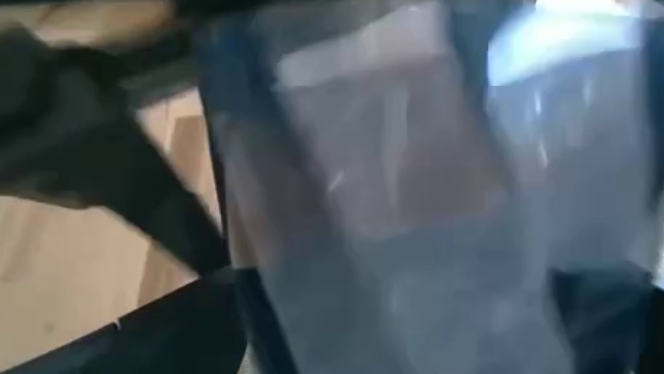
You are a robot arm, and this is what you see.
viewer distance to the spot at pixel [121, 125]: 4.4in
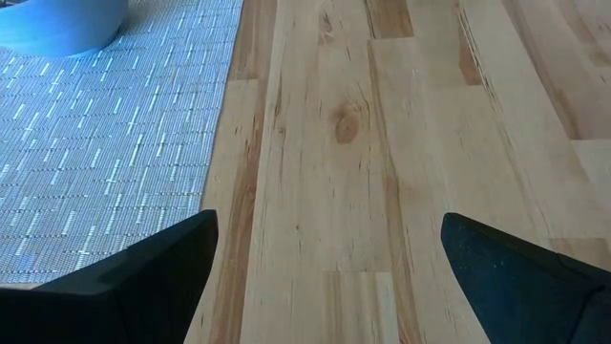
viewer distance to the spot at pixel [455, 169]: 8.6in
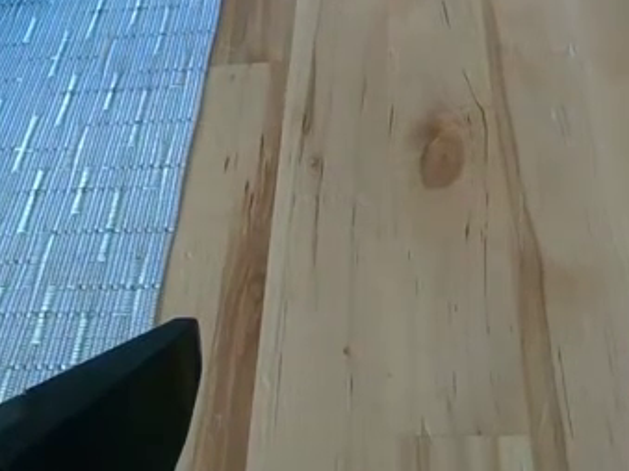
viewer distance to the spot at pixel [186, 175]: 10.3in
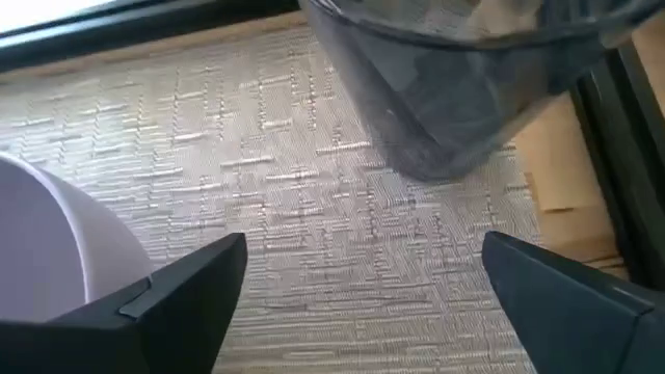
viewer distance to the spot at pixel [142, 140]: 8.1in
